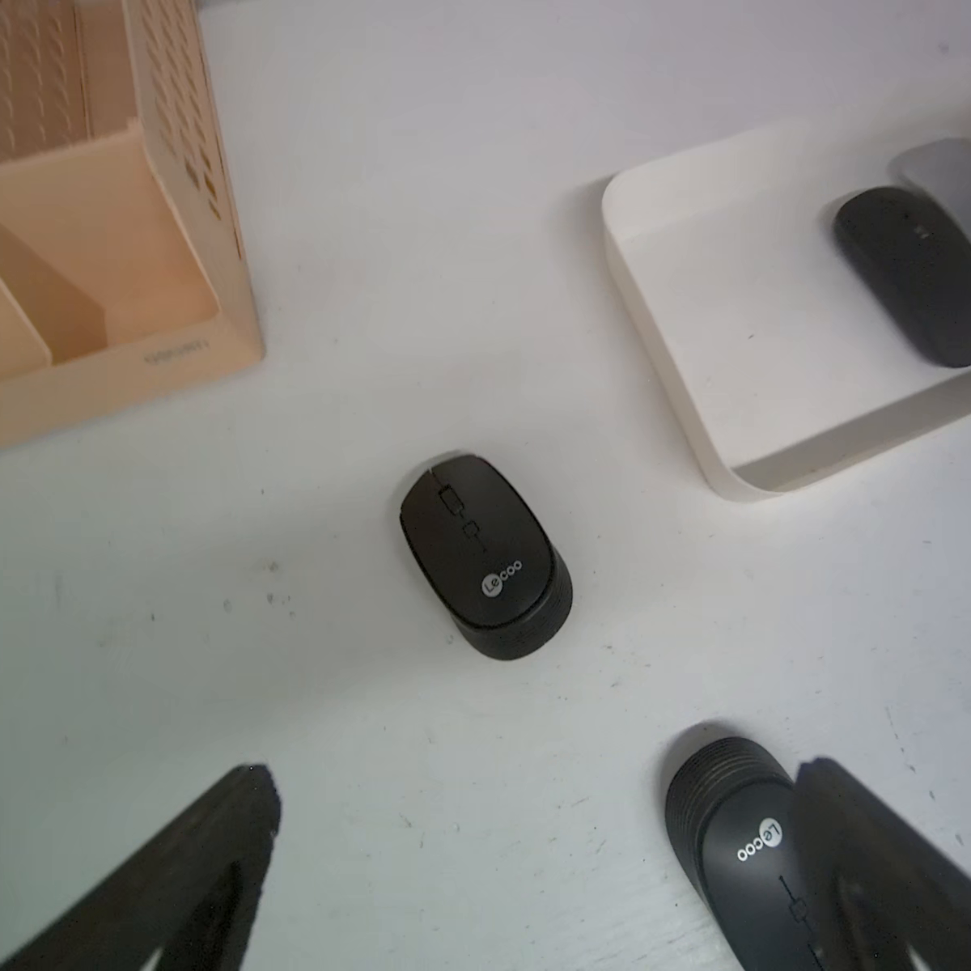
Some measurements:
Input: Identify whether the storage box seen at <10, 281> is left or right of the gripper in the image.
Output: Left, as far as I can tell.
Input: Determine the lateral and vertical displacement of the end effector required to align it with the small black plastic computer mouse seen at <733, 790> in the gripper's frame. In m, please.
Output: The gripper should go 0.080 m to the right and 0.119 m down.
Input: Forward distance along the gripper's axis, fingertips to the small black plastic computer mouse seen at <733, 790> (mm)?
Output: Close to 82 mm.
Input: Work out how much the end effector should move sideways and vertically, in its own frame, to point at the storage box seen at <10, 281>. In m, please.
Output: The in-plane displacement from the gripper axis to the storage box seen at <10, 281> amounts to 0.240 m to the left and 0.052 m up.
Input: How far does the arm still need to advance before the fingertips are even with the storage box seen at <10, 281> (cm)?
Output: 19.6 cm forward.
